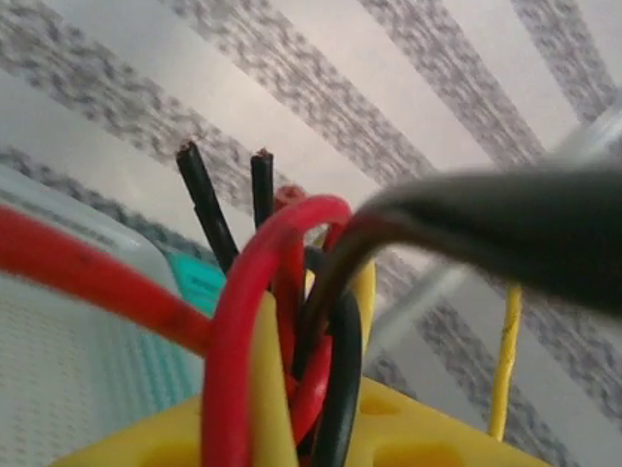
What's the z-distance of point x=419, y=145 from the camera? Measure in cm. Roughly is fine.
78 cm
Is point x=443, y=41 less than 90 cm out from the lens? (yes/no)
yes
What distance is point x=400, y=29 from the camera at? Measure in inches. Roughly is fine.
25 in
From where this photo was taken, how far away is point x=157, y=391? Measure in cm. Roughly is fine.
52 cm
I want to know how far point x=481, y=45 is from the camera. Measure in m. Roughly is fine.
0.71 m
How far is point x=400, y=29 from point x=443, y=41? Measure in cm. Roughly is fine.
7 cm
